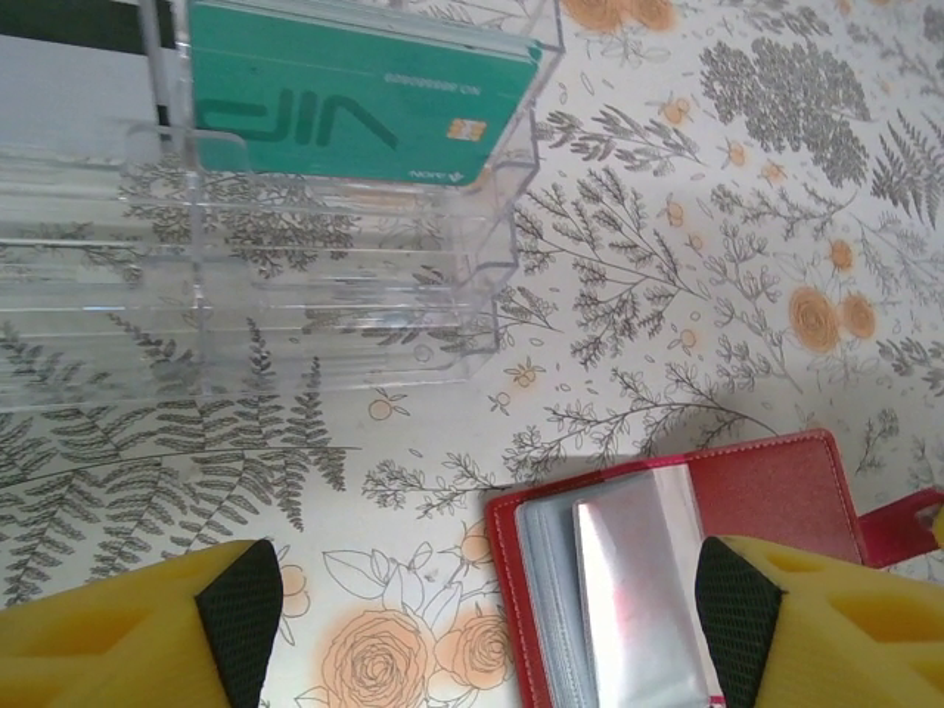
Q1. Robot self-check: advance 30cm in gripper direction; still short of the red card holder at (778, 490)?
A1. No.

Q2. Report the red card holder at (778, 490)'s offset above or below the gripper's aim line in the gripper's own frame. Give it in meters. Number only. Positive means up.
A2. -0.092

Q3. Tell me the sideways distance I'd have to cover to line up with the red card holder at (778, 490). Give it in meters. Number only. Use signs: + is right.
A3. +0.130

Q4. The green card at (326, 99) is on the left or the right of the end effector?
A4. left

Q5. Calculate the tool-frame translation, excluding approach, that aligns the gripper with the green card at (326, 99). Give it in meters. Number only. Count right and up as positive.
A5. -0.042, +0.067

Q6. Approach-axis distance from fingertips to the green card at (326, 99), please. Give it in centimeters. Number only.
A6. 9.7

